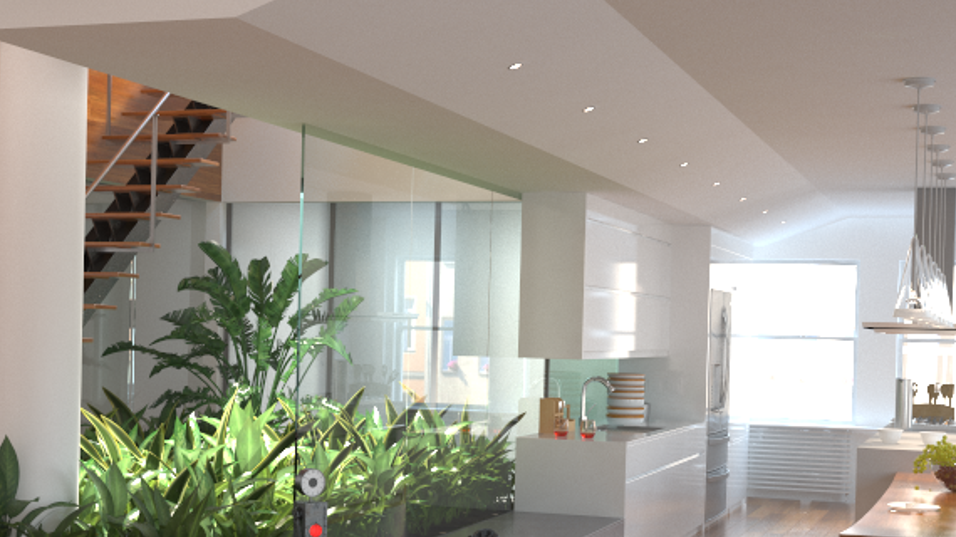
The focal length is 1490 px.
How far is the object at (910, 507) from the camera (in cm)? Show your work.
Edges: (888, 506), (939, 509)
Actual size ≈ 22.6 cm
Apparent size = √((939 - 888)² + (509 - 506)²) = 51 px
Depth = focal length × actual size / apparent size = 1490 × 22.6 / 51 = 660.3 cm
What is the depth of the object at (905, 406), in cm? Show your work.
Edges: (905, 377), (903, 430)
Actual size ≈ 36.0 cm
Apparent size = √((905 - 903)² + (430 - 377)²) = 53 px
Depth = focal length × actual size / apparent size = 1490 × 36.0 / 53 = 1012.1 cm
